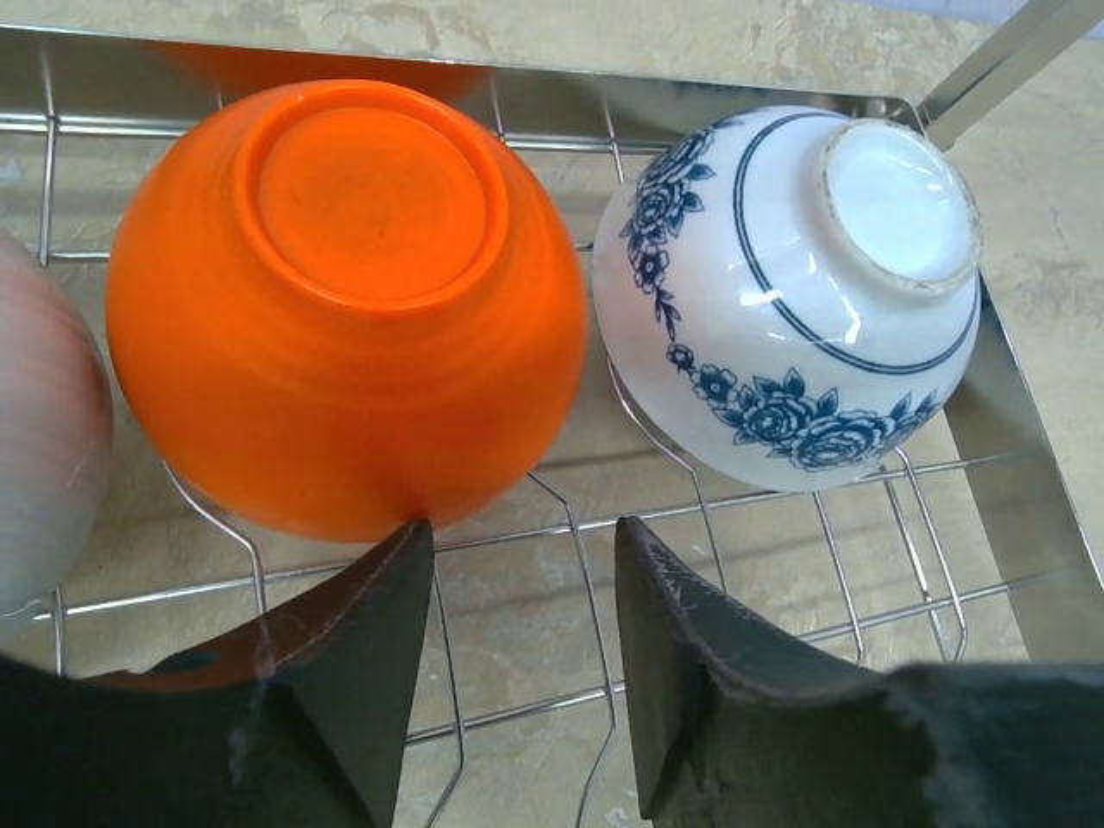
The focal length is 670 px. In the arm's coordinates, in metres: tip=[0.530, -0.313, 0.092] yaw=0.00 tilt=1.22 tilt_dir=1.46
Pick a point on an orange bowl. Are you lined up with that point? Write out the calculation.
Orange bowl: pixel (347, 297)
Where the gripper would land if lowered straight down: (471, 576)
Offset right in the picture ≈ -0.041 m
Offset up in the picture ≈ 0.028 m
Picture right, in the arm's axes = (cos(yaw), sin(yaw)) = (cos(0.00), sin(0.00)) = (1.000, 0.000)
Picture up, in the arm's axes = (-sin(yaw), cos(yaw)) = (0.000, 1.000)
Move = offset right × picture right + offset up × picture up = -0.041 × (1.000, 0.000) + 0.028 × (0.000, 1.000) = (-0.041, 0.028) m
Goal = tip + move = (0.530, -0.313) + (-0.041, 0.028) = (0.489, -0.285) m
Length of the move = √((-0.041)² + 0.028²) = 0.050 m
Lined up (within 0.02 m)? 0.050 ≥ 0.02, so no
